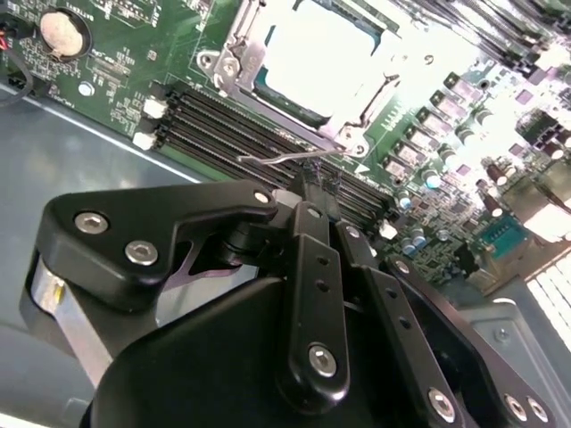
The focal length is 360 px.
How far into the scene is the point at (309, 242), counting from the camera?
9.7cm
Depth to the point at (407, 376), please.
6.7cm
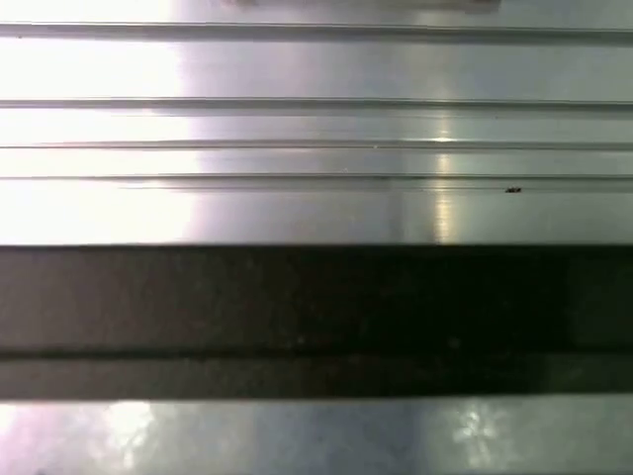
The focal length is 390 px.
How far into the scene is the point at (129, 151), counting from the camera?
20.4cm
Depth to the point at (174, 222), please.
20.2cm
